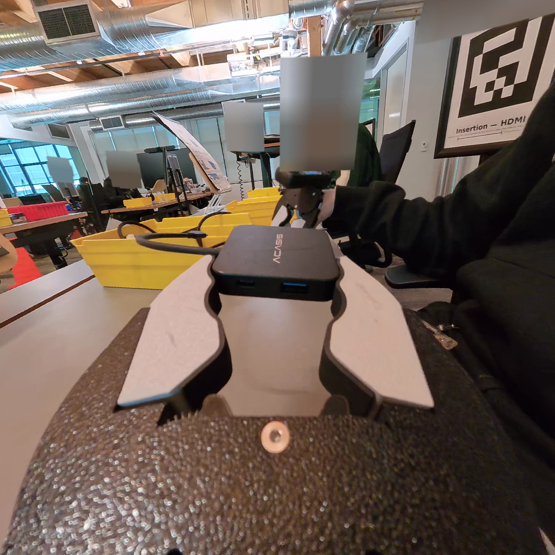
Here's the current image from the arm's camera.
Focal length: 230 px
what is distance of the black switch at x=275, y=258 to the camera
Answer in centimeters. approx. 11.8cm
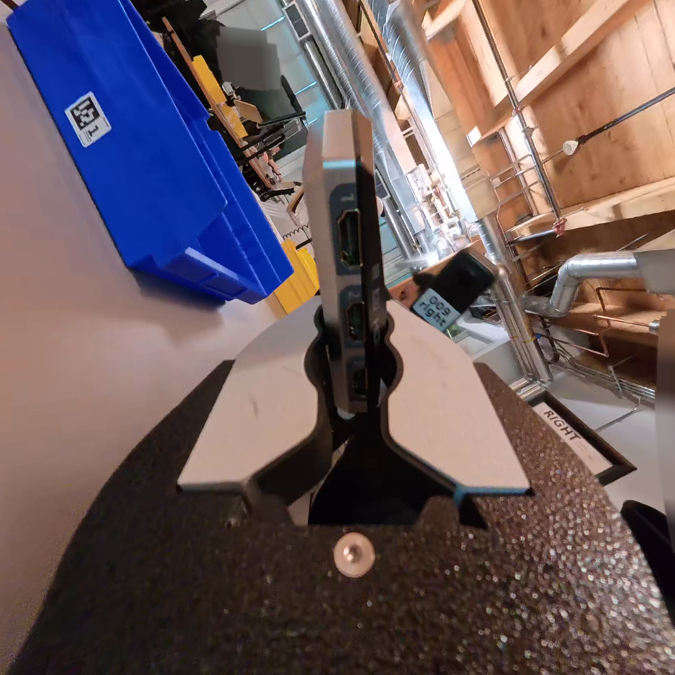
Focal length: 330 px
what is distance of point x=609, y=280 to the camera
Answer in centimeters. approx. 314.5cm
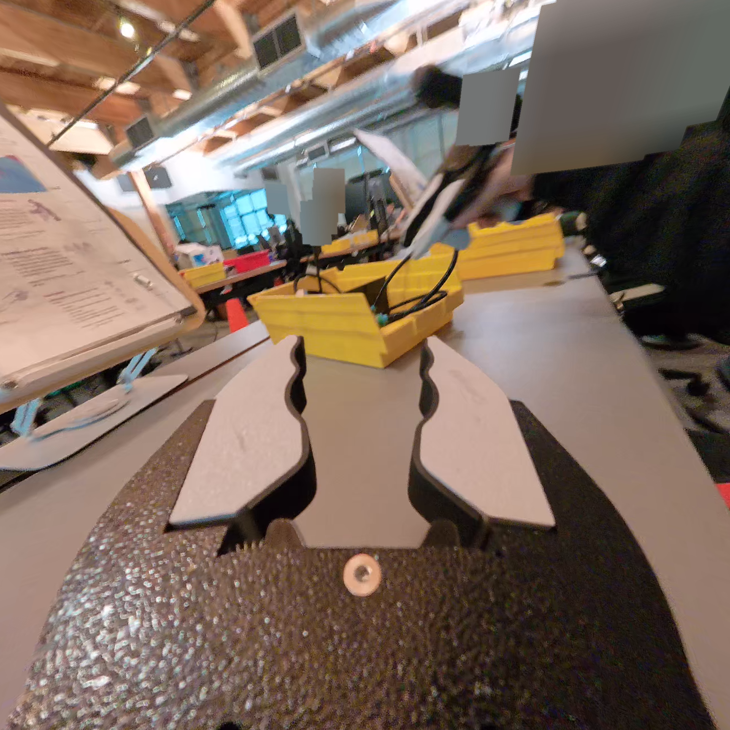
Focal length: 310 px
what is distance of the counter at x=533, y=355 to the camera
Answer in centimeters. approx. 34.5cm
